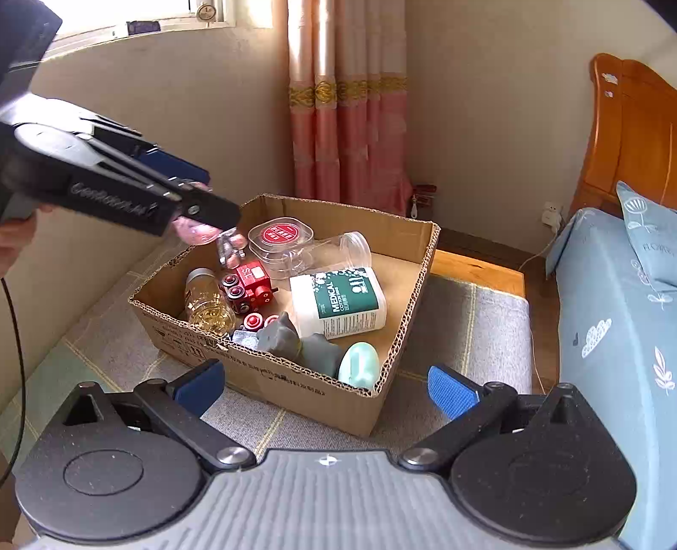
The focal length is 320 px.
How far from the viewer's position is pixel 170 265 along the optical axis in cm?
31.2

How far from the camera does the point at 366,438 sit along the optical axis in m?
0.241

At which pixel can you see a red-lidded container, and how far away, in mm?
(281,237), 378 mm

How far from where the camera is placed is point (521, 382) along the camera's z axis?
27.5 cm

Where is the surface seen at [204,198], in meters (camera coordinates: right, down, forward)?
(-0.071, -0.042, 0.156)

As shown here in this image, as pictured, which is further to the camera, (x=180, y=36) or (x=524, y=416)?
(x=180, y=36)

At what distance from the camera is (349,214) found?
0.405 metres

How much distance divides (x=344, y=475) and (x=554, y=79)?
1.362 meters

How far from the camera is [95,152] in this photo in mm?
100

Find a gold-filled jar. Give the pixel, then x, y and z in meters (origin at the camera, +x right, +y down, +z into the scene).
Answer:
[209,303], at (-0.126, 0.027, 0.290)

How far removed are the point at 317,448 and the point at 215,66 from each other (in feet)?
2.043

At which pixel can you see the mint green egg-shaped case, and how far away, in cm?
(358, 365), 23.8 cm

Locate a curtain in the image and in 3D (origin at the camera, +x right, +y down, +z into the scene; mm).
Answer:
(347, 105), at (24, -406, 682)

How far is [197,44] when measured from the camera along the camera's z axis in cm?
40.7

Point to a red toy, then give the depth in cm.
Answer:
(249, 286), 32.4 cm

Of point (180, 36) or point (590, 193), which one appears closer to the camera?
point (180, 36)

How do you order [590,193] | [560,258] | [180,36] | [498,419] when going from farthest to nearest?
[560,258] > [590,193] > [180,36] > [498,419]

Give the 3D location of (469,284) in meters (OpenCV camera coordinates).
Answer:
(0.172, 0.011, 0.391)

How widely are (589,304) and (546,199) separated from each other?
617mm

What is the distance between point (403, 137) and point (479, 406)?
1.077m

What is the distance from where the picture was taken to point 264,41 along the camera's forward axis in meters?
0.551

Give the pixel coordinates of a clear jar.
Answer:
(334, 252)

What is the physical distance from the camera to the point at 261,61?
0.573 meters
